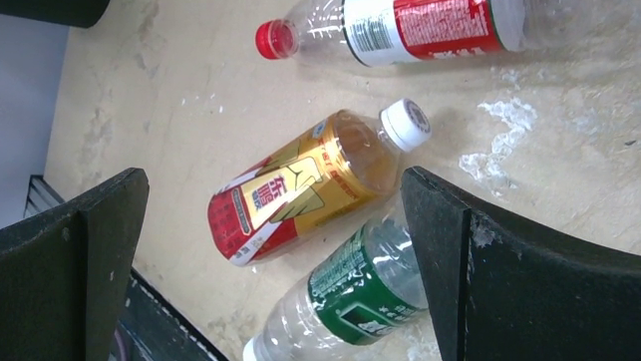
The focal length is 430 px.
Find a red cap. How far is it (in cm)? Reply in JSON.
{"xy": [274, 35], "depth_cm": 34.4}
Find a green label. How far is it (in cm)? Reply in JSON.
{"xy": [359, 309], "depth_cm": 25.1}
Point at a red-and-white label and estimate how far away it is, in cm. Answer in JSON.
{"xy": [418, 17], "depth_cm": 24.2}
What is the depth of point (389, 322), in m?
0.251
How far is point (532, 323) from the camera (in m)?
0.073
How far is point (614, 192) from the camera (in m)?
0.222
